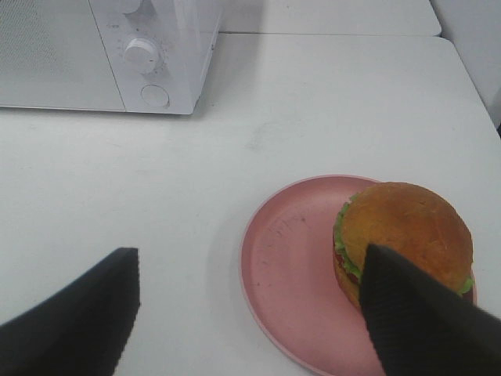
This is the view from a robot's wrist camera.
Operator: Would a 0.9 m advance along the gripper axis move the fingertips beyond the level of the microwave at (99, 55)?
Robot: yes
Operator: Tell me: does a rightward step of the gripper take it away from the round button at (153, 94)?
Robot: yes
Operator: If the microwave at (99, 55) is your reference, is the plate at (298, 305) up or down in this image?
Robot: down
